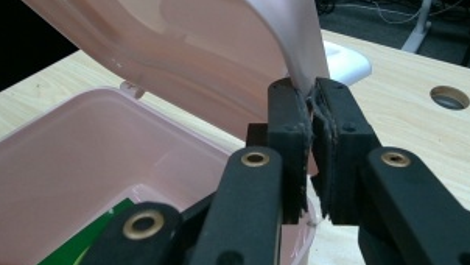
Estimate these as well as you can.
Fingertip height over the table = 219mm
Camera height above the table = 293mm
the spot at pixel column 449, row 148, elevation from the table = 0mm
